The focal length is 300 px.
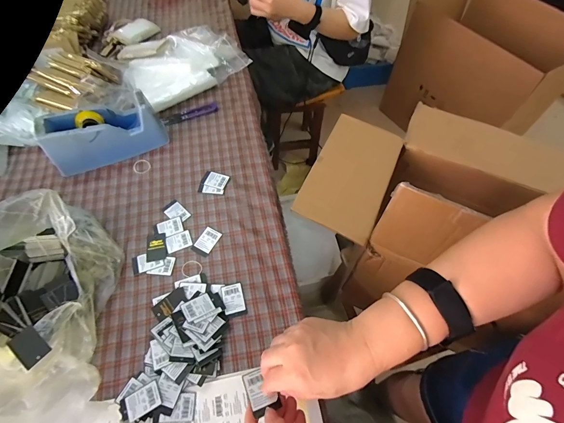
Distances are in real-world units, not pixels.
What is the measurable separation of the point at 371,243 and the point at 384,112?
147.0cm

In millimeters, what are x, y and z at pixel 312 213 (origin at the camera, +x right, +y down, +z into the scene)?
(56, 4, 562)

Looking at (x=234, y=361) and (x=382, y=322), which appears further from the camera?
(x=234, y=361)

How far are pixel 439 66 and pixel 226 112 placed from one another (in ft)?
3.623

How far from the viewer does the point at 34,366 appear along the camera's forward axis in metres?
0.376

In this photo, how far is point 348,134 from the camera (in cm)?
64.3

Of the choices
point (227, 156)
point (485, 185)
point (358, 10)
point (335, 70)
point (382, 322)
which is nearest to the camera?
point (382, 322)

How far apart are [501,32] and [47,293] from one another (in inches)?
78.81

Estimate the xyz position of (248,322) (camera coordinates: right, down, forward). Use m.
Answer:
(-0.049, 0.161, 0.442)

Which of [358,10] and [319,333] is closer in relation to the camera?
[319,333]

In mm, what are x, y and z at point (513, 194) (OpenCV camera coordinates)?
(502, -36, 658)

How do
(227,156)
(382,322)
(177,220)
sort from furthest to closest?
(227,156) → (177,220) → (382,322)

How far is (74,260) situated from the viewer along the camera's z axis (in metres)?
0.434

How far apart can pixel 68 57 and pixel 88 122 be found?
0.730 ft

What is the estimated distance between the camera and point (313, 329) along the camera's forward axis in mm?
296

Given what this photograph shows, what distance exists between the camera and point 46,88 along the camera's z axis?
64.1 centimetres

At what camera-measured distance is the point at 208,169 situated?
58.5 centimetres

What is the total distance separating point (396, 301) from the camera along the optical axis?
0.281 m

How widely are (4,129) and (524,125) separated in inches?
62.11

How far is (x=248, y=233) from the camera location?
0.514m

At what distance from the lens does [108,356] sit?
42.4 centimetres

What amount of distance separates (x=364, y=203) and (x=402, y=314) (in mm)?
376

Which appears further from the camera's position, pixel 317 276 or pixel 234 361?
pixel 317 276
